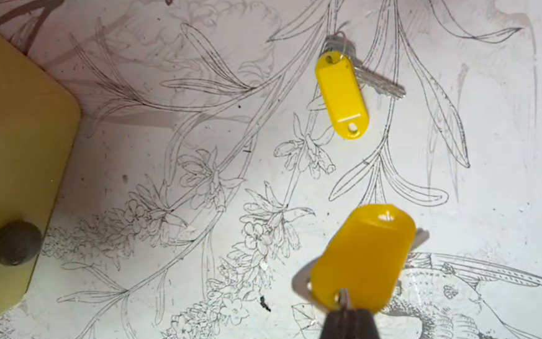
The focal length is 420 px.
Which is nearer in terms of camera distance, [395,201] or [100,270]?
[395,201]

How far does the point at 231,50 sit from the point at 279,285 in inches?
5.71

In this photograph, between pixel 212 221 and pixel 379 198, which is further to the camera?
pixel 212 221

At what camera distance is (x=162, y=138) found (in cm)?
30.8

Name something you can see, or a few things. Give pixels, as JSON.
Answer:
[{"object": "yellow-tagged key", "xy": [364, 255]}]

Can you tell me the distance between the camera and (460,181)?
0.215m

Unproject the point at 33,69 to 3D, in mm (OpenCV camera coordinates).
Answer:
(-171, -71, 339)

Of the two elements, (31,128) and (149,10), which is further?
(31,128)

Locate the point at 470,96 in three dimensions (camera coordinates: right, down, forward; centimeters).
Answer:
(10.3, -3.5, 20.0)

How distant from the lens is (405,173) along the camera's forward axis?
229 mm

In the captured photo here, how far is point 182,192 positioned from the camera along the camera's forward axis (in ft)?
1.026

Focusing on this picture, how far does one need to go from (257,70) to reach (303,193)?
0.076 meters

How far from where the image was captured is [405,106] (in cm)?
21.8

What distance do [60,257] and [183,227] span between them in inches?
5.28

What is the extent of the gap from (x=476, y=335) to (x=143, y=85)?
25.6 cm

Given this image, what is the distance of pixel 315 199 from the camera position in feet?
0.860

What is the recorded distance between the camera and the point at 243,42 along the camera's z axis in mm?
257

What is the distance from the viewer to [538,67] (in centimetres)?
18.0
